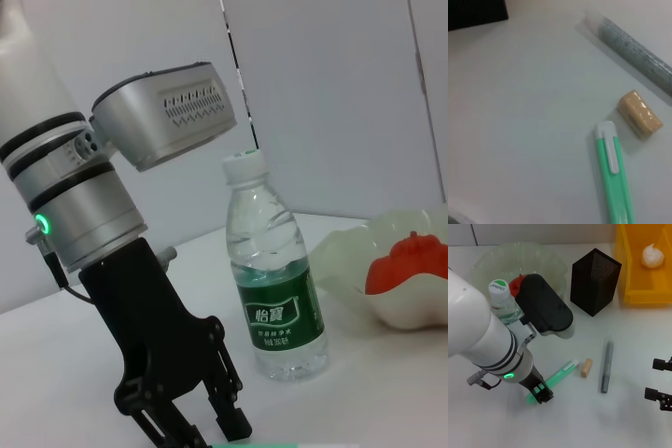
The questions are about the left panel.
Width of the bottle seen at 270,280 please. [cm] 5.8
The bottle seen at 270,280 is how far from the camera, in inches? 16.4
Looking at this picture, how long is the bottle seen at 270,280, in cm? 17.7
